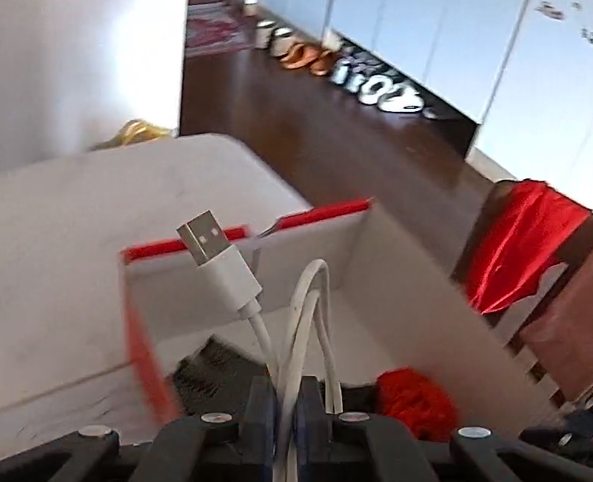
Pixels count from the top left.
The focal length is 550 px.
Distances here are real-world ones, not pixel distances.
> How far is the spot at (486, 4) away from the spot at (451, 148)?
In the real scene, the spot at (486, 4) and the spot at (451, 148) are separated by 0.66 m, point to point.
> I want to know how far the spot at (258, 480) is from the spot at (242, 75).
The 3D distance between the spot at (258, 480) and the spot at (242, 75) comes to 2.57 m.
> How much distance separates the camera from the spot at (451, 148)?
Seen from the camera, the spot at (451, 148) lies at a depth of 2.33 m.
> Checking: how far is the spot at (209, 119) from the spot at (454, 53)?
The actual distance between the spot at (209, 119) and the spot at (454, 53) is close to 1.04 m.
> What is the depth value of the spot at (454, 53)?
The distance from the camera to the spot at (454, 53) comes out to 2.12 m.
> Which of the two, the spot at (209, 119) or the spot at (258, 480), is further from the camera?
Out of the spot at (209, 119) and the spot at (258, 480), the one further from the camera is the spot at (209, 119).
